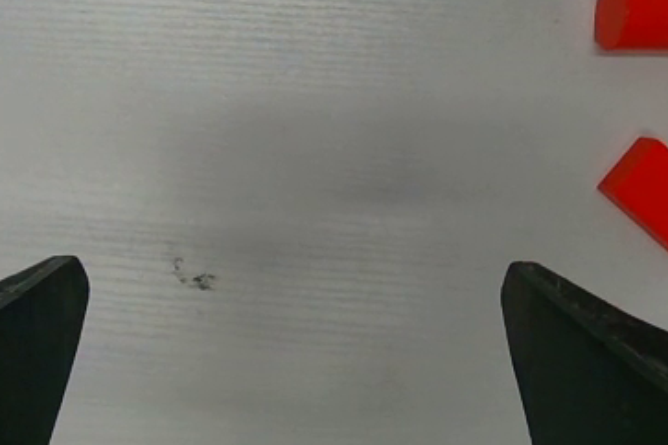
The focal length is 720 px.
- Which is nearer to bumping into the bottom border of the picture: the red cylinder near (644, 15) or the small wedge-like block near (652, 186)?
- the small wedge-like block
- To tow the red cylinder near (644, 15) further from the centre of the photo, which side of it should the rope be tied to, right or left?
- right
